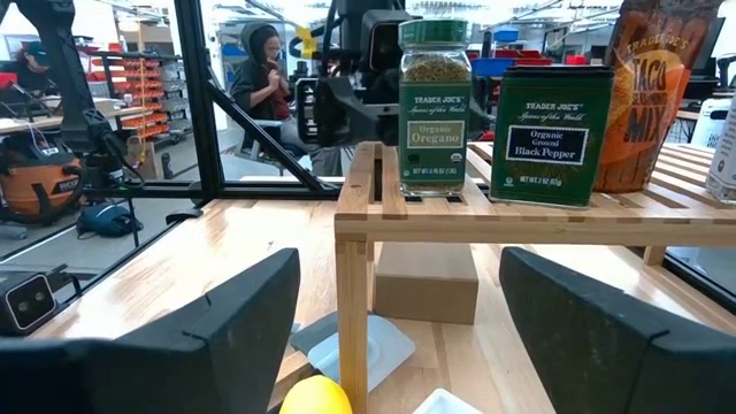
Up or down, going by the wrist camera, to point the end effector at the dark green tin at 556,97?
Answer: Go up to aim at the dark green tin at 556,97.
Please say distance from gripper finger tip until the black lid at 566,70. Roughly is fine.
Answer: The black lid at 566,70 is 17 cm away.
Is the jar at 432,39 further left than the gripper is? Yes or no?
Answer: No
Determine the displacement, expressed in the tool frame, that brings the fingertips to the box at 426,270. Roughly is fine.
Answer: In the end effector's own frame, reaching the box at 426,270 takes a move of 5 cm right, 14 cm down and 24 cm forward.
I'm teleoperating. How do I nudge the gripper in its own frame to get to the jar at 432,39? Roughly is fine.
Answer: Using the gripper's own axes, the move from the fingertips to the jar at 432,39 is 3 cm right, 7 cm up and 14 cm forward.
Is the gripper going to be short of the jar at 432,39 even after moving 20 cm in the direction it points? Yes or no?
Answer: No
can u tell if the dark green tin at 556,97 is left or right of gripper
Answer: Looks like right.
